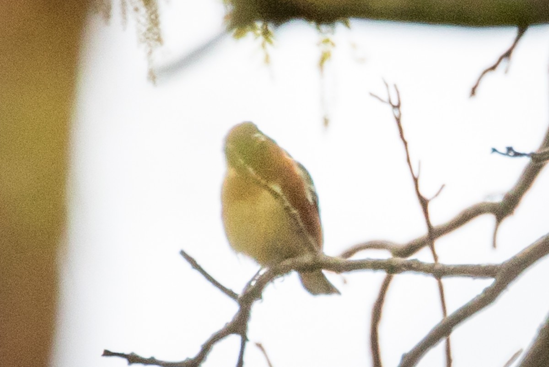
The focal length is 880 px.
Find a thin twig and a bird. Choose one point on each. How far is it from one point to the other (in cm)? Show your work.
Thin twig: at (501, 58), depth ≈ 48.1 cm
Bird: at (271, 204), depth ≈ 51.2 cm
Gap in the image plane ≈ 14.9 cm
Depth gap = 51.2 - 48.1 = 3.1 cm
Distance = √(gap in the image plane² + depth gap²) = √(14.9² + 3.1²) = 15.2 cm
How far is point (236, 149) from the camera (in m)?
0.533
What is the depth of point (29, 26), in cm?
40.1
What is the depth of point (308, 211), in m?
0.534
